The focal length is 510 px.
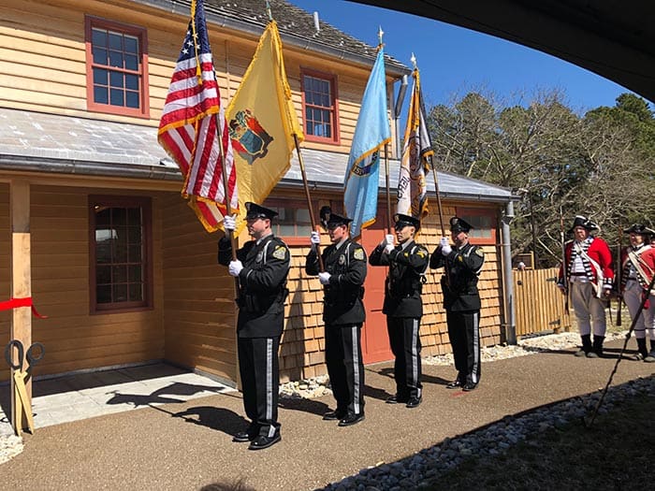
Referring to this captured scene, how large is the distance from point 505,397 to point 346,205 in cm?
284

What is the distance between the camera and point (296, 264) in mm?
6781

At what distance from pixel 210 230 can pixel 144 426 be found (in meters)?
2.04

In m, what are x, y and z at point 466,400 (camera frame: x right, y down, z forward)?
(1.53, 1.71, 5.56)

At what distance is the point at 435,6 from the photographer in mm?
1470

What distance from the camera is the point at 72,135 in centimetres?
610

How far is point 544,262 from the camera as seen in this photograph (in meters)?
23.1

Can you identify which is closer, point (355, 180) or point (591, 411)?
point (591, 411)

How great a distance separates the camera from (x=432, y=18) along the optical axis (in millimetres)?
1521

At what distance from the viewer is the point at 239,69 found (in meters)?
8.96

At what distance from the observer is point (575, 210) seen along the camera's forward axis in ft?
74.5

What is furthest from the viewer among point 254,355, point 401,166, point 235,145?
point 401,166

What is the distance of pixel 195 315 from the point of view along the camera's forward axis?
23.6 feet

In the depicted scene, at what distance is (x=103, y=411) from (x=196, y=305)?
1925 millimetres

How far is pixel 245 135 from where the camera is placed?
5.29 m

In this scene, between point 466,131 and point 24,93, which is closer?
point 24,93

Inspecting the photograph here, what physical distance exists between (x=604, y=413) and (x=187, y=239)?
5517 mm

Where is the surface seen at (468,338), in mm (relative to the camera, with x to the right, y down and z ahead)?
(1694, 1114, 6082)

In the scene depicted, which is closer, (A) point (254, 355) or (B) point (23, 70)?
(A) point (254, 355)

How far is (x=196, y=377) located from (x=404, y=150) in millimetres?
4181

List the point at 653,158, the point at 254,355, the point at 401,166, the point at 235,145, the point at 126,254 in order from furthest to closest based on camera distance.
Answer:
the point at 653,158
the point at 126,254
the point at 401,166
the point at 235,145
the point at 254,355

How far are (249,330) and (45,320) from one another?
4.23 meters

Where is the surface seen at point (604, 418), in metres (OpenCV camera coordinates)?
(2.61, 1.63, 4.77)
